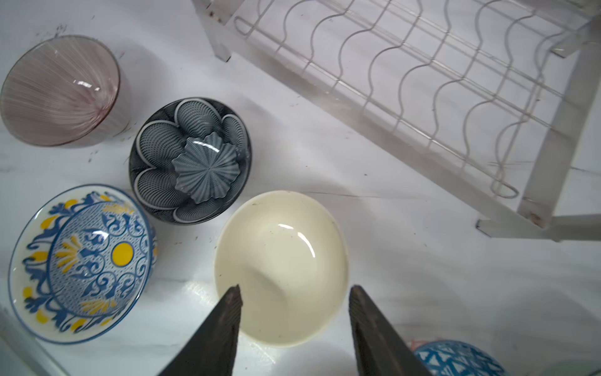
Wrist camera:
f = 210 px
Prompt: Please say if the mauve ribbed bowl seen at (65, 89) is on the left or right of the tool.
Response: left

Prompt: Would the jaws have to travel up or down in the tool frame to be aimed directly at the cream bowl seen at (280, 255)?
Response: down

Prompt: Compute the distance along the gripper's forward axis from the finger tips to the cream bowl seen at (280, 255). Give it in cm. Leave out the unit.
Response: 11.1

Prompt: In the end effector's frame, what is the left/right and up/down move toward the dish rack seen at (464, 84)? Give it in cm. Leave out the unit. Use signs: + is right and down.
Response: (22.8, -6.7)

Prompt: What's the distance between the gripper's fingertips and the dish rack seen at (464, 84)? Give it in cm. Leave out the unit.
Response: 33.1

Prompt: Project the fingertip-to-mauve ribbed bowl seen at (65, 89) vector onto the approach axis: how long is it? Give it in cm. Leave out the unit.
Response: 20.0

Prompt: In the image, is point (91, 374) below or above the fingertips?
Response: below

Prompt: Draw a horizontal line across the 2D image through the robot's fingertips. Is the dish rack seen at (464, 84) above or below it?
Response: above

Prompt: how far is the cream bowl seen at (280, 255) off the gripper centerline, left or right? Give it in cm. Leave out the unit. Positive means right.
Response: -1.1

